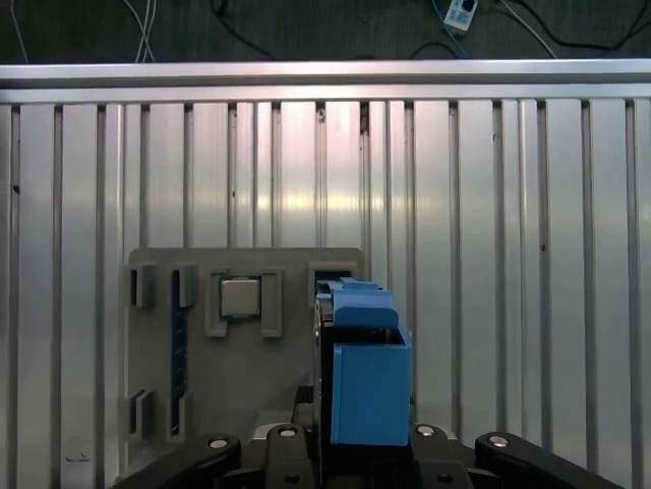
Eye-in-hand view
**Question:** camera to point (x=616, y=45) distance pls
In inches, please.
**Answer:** 47.9

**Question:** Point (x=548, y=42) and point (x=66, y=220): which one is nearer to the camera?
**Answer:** point (x=66, y=220)

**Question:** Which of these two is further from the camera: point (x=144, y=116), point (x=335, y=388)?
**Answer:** point (x=144, y=116)

